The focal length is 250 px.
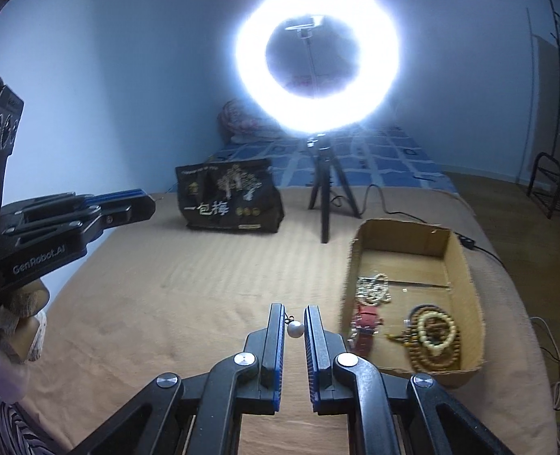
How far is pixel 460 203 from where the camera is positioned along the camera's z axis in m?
0.543

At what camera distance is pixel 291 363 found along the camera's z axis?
0.901 ft

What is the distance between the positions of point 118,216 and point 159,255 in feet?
1.330

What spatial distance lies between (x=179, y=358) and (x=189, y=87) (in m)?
1.061

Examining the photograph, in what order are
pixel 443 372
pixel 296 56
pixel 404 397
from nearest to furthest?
pixel 404 397, pixel 443 372, pixel 296 56

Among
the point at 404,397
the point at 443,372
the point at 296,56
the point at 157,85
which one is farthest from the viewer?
the point at 157,85

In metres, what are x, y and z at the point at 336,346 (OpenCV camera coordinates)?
(0.022, 0.045, 0.087)

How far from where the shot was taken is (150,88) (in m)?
0.714

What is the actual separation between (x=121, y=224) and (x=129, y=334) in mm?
297

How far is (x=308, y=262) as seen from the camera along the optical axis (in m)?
0.429

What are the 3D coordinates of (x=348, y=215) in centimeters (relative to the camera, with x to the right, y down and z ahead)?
(15.2, -2.7, 54.5)

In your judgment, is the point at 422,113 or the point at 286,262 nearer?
the point at 286,262

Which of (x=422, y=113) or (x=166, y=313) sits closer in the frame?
(x=166, y=313)

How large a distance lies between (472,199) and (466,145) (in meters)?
0.506

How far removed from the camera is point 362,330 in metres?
0.237

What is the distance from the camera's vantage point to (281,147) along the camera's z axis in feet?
3.610

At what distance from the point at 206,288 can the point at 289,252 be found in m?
0.164

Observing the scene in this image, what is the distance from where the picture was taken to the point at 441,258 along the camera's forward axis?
1.222 ft

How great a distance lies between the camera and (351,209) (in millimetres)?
564

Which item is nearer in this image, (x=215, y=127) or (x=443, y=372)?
(x=443, y=372)

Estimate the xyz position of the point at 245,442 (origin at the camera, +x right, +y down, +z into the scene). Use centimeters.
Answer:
(-4.0, 23.0, 19.4)

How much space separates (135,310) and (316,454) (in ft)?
1.200

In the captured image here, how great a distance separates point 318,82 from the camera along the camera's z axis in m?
0.376
